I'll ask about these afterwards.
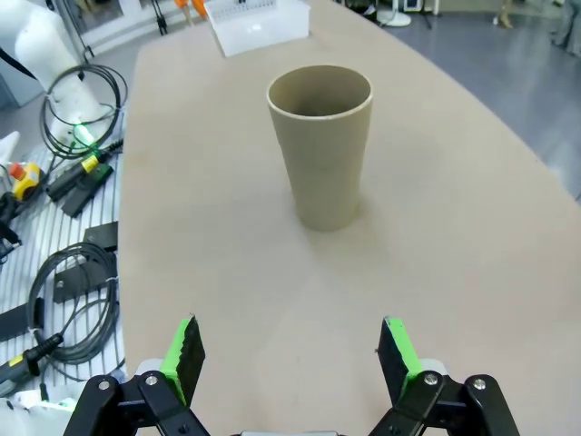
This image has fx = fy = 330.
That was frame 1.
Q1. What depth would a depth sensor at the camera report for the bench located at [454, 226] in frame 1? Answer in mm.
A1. Estimated at 342 mm.

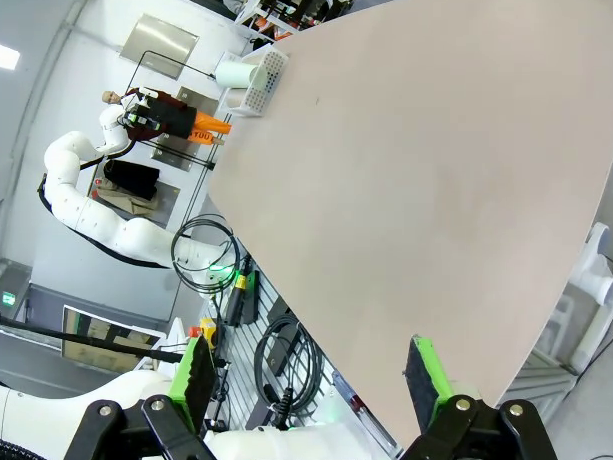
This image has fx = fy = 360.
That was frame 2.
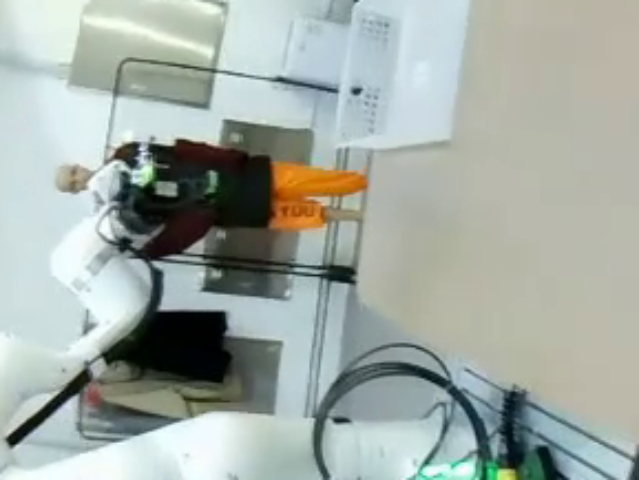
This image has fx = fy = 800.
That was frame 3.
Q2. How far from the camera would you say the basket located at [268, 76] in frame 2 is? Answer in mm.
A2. Its depth is about 964 mm.

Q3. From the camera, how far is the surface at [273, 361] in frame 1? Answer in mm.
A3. About 284 mm from the camera.

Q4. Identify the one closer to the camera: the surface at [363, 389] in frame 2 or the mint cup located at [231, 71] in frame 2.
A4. It looks like the surface at [363, 389] in frame 2 is nearer.

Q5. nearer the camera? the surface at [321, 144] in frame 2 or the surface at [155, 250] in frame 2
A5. It looks like the surface at [321, 144] in frame 2 is nearer.

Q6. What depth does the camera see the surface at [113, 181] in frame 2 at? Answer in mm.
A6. I'd estimate 3793 mm.

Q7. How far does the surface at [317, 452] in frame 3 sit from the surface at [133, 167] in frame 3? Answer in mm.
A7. Best guess: 542 mm.

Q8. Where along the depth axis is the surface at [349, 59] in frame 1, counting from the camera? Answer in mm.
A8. It's 576 mm away.

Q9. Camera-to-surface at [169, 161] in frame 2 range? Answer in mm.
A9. Maybe 4219 mm.

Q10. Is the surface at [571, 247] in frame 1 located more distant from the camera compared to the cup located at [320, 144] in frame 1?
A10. yes

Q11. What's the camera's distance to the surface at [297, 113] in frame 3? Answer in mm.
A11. Depth: 4471 mm.

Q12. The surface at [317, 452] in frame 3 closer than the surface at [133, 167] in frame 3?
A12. yes

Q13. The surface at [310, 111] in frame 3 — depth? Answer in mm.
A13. 4488 mm from the camera.

